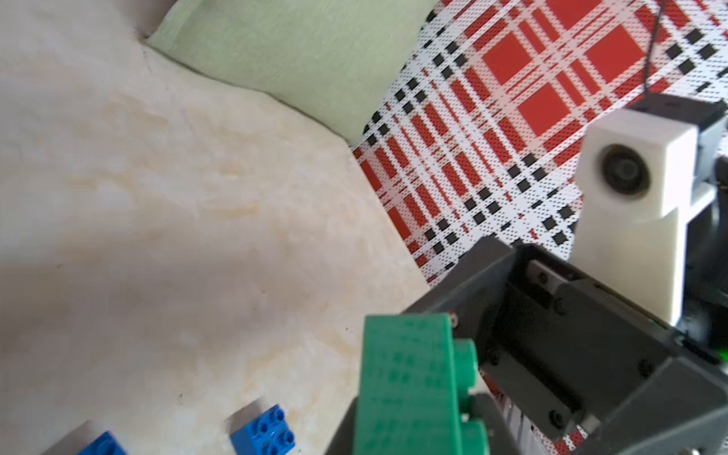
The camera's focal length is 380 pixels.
Prompt: What distance separates the point at (x=586, y=64) from the camera? Reply in plain English.
Response: I'd say 59.7cm.

Prompt: What distance separates the point at (x=722, y=377) from the camera? Reply in plain English.
Response: I'd say 11.5cm.

Prompt: What distance separates the point at (x=208, y=316) from the camera? Reply in plain English.
Response: I'd say 32.7cm.

Prompt: What distance separates the point at (x=610, y=42) from the camera? Reply in plain English.
Response: I'd say 57.7cm.

Prompt: What distance separates the point at (x=242, y=372) from the camera? Reply in plain English.
Response: I'd say 32.3cm.

Prompt: What distance separates the point at (x=41, y=64) from the camera? Reply in plain English.
Response: I'd say 33.7cm.

